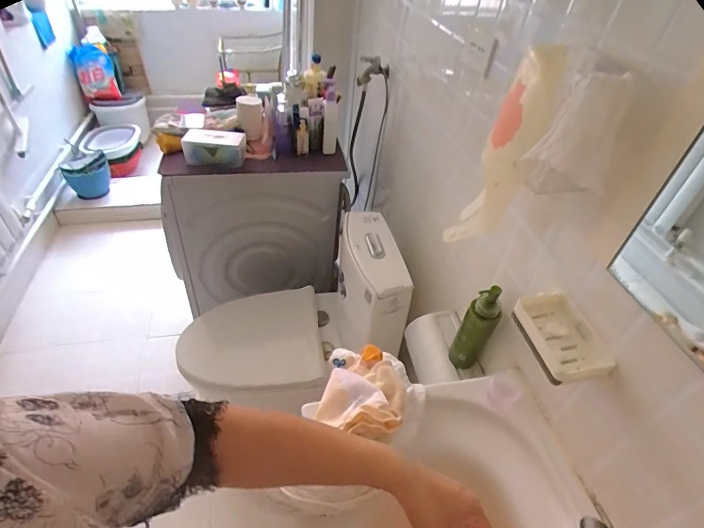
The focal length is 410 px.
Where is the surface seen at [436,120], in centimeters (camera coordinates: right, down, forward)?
(25.7, -43.5, 123.1)

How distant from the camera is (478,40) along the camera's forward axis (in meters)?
0.78

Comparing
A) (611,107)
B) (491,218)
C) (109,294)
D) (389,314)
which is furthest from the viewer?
(109,294)

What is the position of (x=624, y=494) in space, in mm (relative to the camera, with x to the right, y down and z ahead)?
(383, 323, 571)

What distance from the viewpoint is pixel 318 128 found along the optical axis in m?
1.32

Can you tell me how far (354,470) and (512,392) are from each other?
463 mm

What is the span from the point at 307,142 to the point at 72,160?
4.010 feet

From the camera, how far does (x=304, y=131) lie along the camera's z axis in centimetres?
130.3

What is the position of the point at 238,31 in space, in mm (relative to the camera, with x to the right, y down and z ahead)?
(-346, -706, 1234)

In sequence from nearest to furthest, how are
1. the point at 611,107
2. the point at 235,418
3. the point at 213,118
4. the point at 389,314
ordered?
the point at 235,418
the point at 611,107
the point at 389,314
the point at 213,118

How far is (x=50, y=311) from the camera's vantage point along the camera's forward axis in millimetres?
1758

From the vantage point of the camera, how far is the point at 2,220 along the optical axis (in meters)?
1.77

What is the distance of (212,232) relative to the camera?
1394 mm

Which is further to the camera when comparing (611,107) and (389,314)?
(389,314)

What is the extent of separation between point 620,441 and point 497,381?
0.728ft

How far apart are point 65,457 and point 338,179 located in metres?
1.17

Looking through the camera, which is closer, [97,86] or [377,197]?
[97,86]

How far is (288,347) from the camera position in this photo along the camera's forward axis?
2.17 metres

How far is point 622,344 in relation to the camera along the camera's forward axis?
0.55m

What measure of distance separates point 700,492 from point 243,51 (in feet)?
5.45

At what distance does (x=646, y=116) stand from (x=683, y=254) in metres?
2.01

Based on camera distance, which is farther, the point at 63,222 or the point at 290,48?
the point at 63,222

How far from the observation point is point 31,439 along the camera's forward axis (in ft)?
0.79
